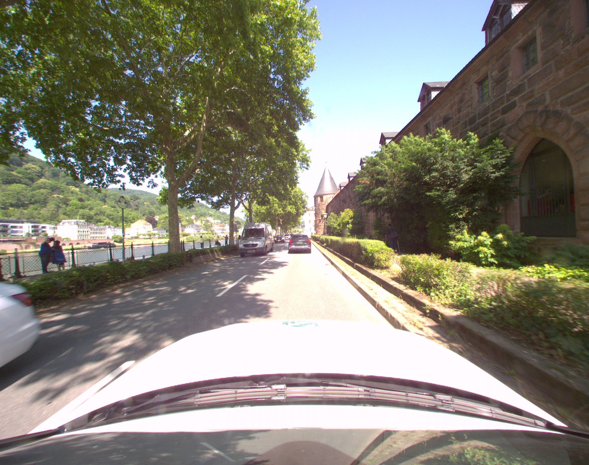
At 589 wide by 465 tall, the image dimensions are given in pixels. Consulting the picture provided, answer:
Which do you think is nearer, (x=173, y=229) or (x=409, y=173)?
(x=409, y=173)

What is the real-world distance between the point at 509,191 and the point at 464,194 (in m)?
1.36

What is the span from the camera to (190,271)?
1123cm

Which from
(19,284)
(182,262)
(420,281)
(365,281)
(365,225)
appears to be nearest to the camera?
(19,284)

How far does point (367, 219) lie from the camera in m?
27.9

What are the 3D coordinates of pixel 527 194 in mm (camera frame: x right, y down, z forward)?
(9428, -1517, 9229)

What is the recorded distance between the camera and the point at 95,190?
1864 centimetres

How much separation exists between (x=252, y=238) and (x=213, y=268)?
606cm

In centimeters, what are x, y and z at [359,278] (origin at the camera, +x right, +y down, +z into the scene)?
(188, 134, 668)

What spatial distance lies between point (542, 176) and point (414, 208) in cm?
484

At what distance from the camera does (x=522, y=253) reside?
26.9ft

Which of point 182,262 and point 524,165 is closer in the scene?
point 524,165

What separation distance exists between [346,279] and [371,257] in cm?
113

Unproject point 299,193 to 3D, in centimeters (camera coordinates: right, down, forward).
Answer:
(132, -1028, 6244)

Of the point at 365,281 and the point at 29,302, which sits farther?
the point at 365,281

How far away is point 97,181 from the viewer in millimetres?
18888

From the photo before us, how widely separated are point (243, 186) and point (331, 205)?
26.7 meters

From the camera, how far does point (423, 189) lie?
1022cm

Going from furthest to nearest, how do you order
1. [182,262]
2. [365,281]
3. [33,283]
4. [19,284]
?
[182,262]
[365,281]
[33,283]
[19,284]

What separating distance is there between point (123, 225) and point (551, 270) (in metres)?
17.6

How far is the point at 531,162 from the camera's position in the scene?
28.8 feet

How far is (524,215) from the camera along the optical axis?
9.35 meters

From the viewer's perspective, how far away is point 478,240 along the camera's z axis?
26.6 ft
